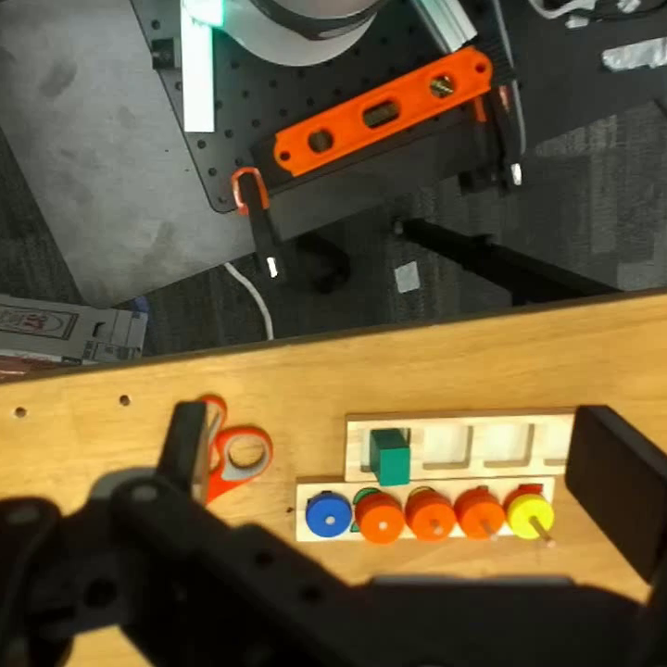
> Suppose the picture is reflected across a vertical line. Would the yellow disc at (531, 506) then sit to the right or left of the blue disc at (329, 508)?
left
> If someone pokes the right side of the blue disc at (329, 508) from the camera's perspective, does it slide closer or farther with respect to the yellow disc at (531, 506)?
farther
